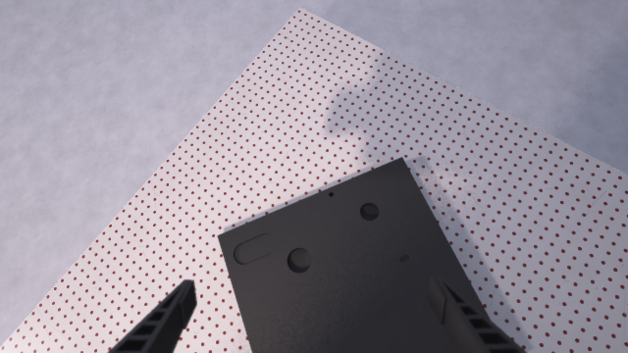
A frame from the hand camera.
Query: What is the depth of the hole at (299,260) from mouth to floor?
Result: 1.1 cm
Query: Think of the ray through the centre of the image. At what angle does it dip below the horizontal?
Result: 70°
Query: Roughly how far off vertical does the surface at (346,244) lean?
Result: 90°
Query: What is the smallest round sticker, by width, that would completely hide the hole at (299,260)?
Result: 2.5 cm
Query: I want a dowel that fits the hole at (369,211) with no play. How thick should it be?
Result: 2.0 cm
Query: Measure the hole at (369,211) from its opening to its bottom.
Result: 1.4 cm
